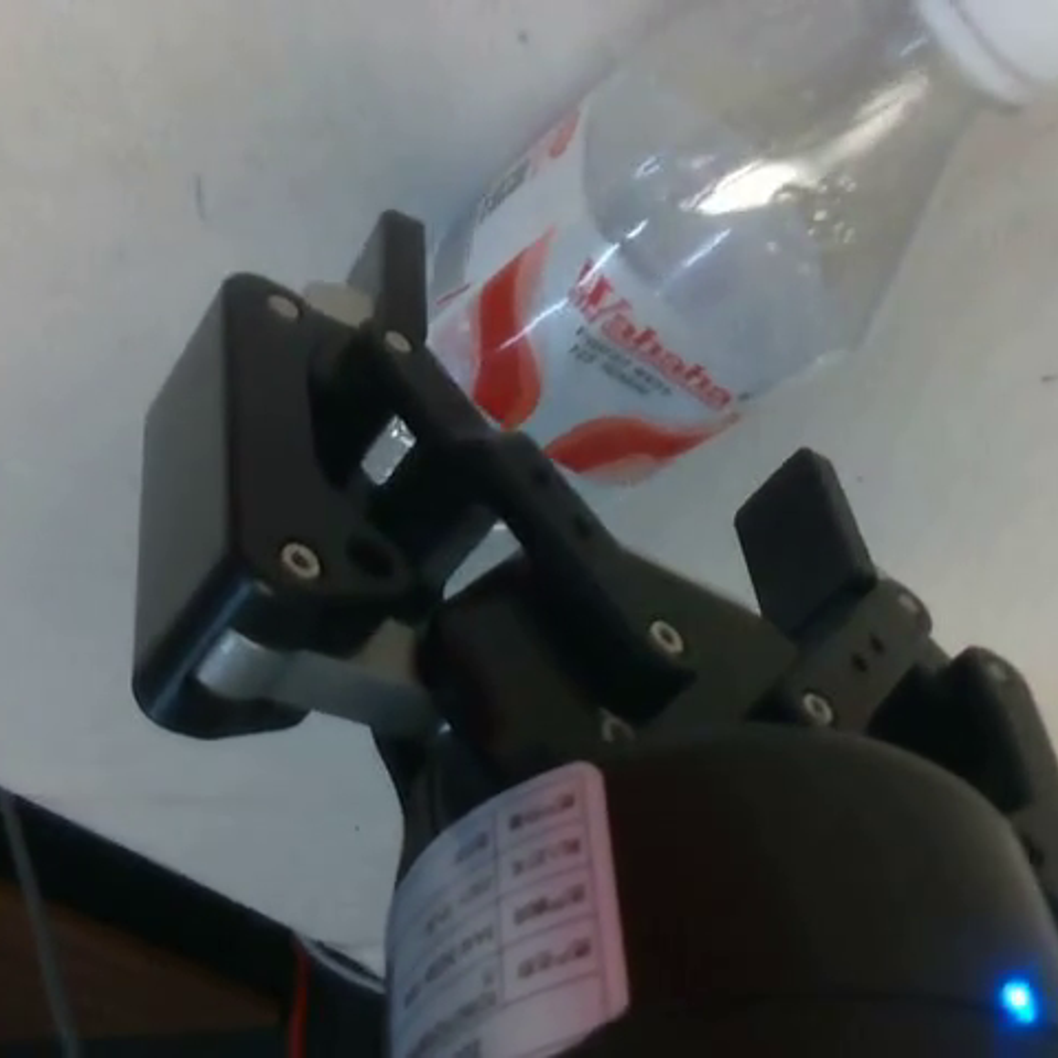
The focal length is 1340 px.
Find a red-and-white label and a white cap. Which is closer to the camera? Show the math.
Red-and-white label: at (554, 336), depth ≈ 24.4 cm
White cap: at (1015, 45), depth ≈ 20.0 cm
Compare the depths: 20.0 < 24.4
Closer to the camera: white cap
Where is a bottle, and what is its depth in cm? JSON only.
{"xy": [702, 232], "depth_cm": 22.5}
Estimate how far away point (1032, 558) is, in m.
0.397
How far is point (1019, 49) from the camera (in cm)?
20.1
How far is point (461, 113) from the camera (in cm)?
27.4
